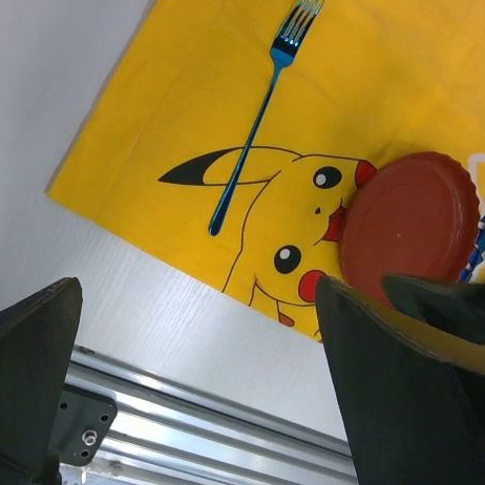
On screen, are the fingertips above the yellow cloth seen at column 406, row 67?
nope
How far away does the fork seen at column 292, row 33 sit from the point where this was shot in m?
0.342 m
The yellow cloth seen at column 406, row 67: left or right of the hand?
right
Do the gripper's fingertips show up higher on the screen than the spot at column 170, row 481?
yep
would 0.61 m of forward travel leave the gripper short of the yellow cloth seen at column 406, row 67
nope
